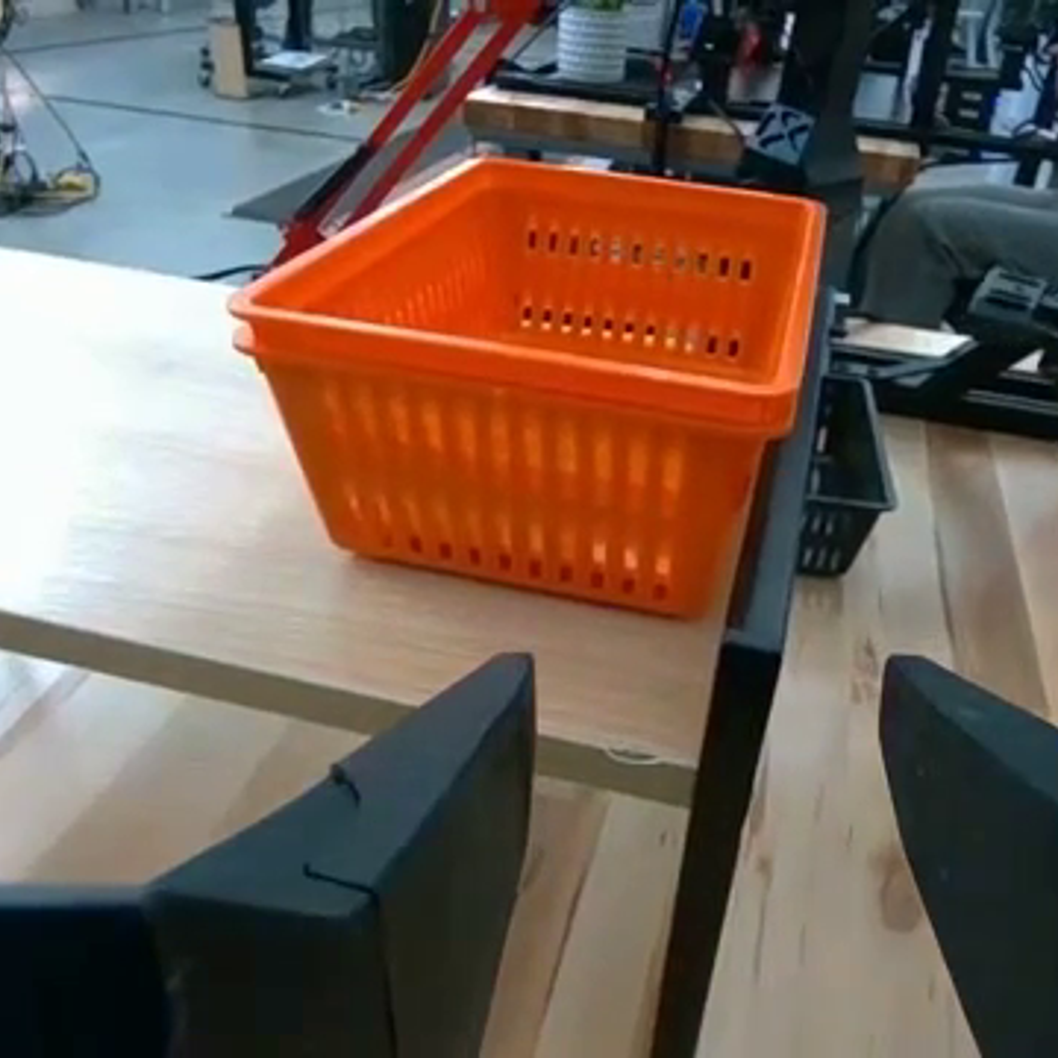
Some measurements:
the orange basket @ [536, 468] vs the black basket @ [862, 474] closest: The orange basket.
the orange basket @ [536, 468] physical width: 0.11 meters.
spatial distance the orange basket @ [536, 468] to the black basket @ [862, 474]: 0.35 meters.
